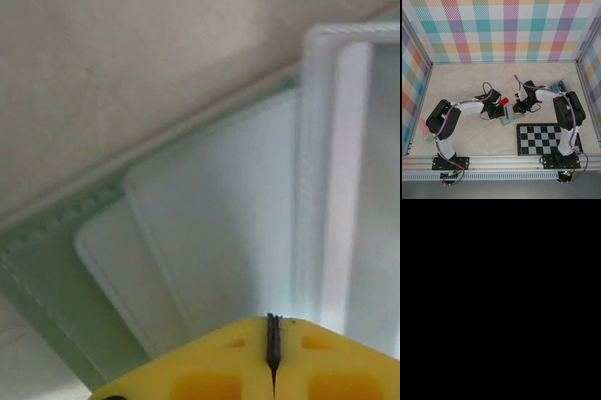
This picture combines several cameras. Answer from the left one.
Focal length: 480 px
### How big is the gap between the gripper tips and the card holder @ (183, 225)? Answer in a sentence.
From the fingertips, the distance to the card holder @ (183, 225) comes to 3.0 centimetres.

